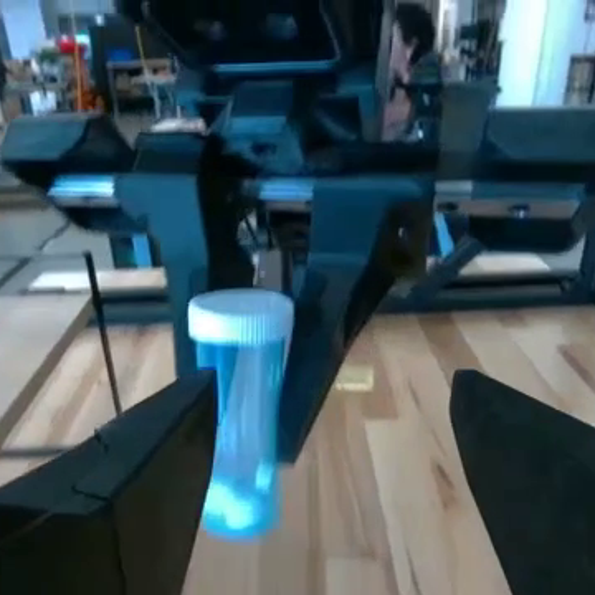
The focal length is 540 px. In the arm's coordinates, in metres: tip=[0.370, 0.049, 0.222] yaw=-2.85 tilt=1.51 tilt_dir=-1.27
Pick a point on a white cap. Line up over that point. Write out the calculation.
White cap: at (243, 316)
Going straight down, the gripper lands: below the picture
Error right in the picture: about -0.023 m
Error up in the picture: about 0.029 m
Picture right, in the arm's axes = (cos(yaw), sin(yaw)) = (cos(-2.85), sin(-2.85)) = (-0.958, -0.287)
Picture up, in the arm's axes = (-sin(yaw), cos(yaw)) = (0.287, -0.958)
Move = error right * picture right + error up * picture up = -0.023 * (-0.958, -0.287) + 0.029 * (0.287, -0.958) = (0.030, -0.021) m
New position = tip + move = (0.370, 0.049) + (0.030, -0.021) = (0.400, 0.028) m
Distance to move = sqrt(0.030^2 + (-0.021)^2) = 0.037 m
Lined up before moving (within 0.02 m)? 0.037 >= 0.02, so no
